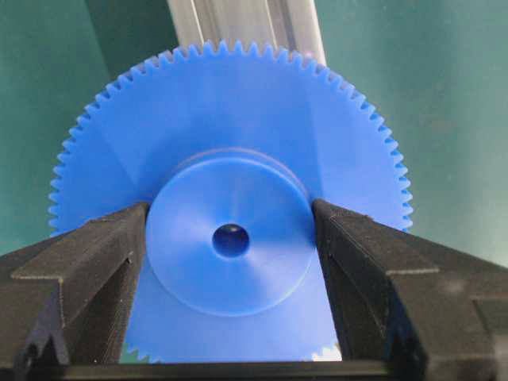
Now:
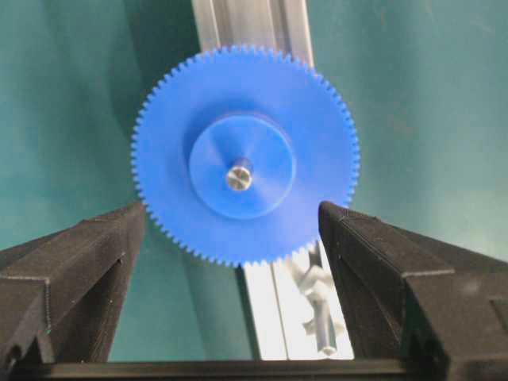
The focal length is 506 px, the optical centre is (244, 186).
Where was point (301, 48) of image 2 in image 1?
[306, 35]
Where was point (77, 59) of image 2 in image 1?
[30, 67]
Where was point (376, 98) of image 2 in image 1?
[404, 91]
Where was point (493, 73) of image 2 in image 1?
out of view
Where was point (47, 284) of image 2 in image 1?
on the gripper
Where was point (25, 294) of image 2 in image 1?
on the gripper
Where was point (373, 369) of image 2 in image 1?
on the gripper
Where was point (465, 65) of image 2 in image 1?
out of view
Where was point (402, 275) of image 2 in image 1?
on the gripper
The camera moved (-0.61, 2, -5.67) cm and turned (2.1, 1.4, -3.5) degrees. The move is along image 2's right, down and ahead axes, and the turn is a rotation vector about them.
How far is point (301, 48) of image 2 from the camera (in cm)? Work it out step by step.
In image 1: (306, 35)
Lens distortion: small
With the camera's turn undone = (306, 35) rotated by (-2.1, -1.4, 3.5) degrees = (301, 59)
Disparity in y = 59 − 48 = 11 px
Pixels from centre = 59 − 186 = -127 px
Depth = (focal length × move down − pixels from centre × move ahead) / disparity = (506 × 2 − (-127) × (-5.67)) / 11 = (1012 − 720.09) / 11 = 291.91 / 11 = 26.5 cm
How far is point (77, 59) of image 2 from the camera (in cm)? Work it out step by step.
In image 1: (30, 67)
Lens distortion: small
With the camera's turn undone = (30, 67) rotated by (-2.1, -1.4, 3.5) degrees = (24, 72)
Disparity in x = 24 − 77 = -53 px
Pixels from centre = 24 − 244 = -220 px
Depth = (focal length × move right − pixels from centre × move ahead) / disparity = (506 × (-0.61) − (-220) × (-5.67)) / (-53) = (-308.66 − 1247.4) / (-53) = -1556.06 / (-53) = 29.4 cm
